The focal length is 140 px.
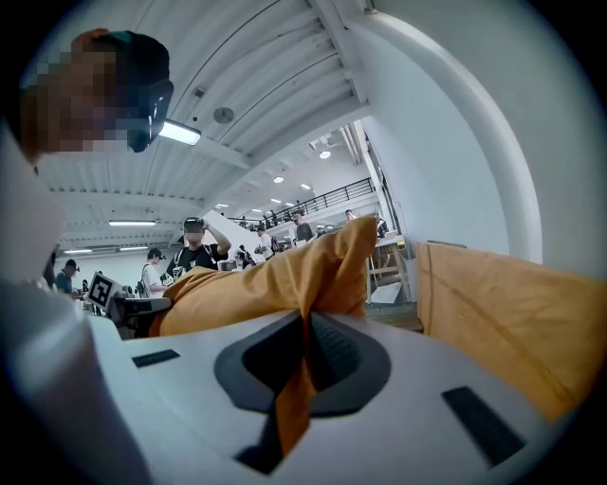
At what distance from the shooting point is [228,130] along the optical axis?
1471 millimetres

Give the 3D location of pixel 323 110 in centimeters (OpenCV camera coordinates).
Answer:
(25.0, -170.6, 149.0)

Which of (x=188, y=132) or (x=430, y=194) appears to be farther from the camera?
(x=188, y=132)

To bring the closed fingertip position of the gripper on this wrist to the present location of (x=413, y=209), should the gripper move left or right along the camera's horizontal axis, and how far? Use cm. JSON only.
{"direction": "right", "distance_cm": 120.7}

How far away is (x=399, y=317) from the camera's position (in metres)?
1.307

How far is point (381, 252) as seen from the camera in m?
2.458

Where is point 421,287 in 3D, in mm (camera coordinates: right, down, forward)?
(1134, 466, 1122)

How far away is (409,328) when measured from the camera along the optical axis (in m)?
1.085

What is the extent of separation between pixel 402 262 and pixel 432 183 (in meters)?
1.075

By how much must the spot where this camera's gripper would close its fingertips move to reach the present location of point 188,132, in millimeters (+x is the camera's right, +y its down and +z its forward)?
(-1182, -1153, 894)

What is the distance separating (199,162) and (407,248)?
3740 millimetres

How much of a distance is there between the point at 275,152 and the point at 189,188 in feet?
6.714

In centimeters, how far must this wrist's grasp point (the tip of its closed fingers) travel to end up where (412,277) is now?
177.8

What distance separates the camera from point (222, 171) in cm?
232.1

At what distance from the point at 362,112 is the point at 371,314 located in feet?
8.235

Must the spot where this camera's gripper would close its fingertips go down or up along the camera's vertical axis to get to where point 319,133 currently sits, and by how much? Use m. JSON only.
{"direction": "up", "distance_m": 1.489}

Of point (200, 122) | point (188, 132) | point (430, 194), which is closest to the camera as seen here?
point (430, 194)

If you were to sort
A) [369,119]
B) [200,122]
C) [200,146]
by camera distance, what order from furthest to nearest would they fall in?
[369,119], [200,146], [200,122]

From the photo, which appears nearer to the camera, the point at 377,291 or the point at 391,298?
the point at 391,298

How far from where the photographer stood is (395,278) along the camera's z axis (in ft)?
7.628

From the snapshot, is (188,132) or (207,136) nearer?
(188,132)

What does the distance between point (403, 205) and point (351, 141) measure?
465.5cm

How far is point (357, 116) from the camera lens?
142.3 cm

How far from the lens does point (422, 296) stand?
1.098 m

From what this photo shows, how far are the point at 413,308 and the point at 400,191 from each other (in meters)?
1.485

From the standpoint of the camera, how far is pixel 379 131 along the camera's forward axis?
1482mm

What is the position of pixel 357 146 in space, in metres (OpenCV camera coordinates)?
(2.197, -3.937, 5.188)
